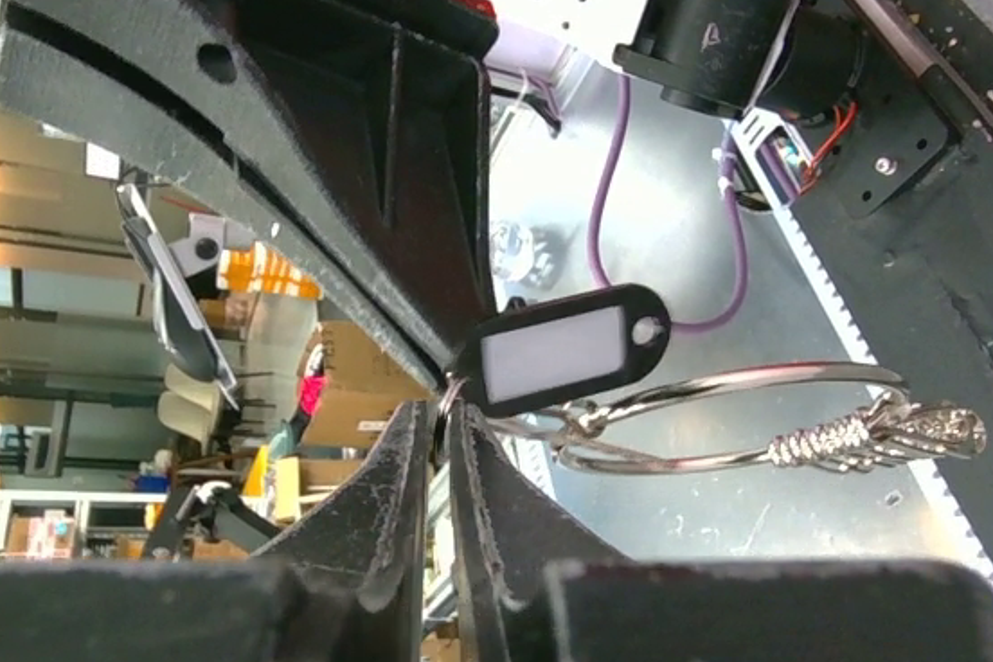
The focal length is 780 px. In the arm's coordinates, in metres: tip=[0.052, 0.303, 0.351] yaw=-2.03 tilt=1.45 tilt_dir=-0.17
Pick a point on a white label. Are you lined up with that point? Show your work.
White label: at (565, 349)
Spot straight below the gripper: (572, 433)
Gap right in the picture ≈ 0.014 m
Gap up in the picture ≈ 0.012 m
Picture right, in the arm's axes = (cos(yaw), sin(yaw)) = (cos(-2.03), sin(-2.03)) = (-0.443, -0.896)
Picture up, in the arm's axes = (-sin(yaw), cos(yaw)) = (0.896, -0.443)
Move = gap right × picture right + gap up × picture up = 0.014 × (-0.443, -0.896) + 0.012 × (0.896, -0.443) = (0.005, -0.018) m
Target = tip + move = (0.052, 0.303) + (0.005, -0.018) = (0.057, 0.285) m
Distance to move = √(0.005² + (-0.018)²) = 0.019 m
Lined up (within 0.02 m)? 0.019 < 0.02, so yes
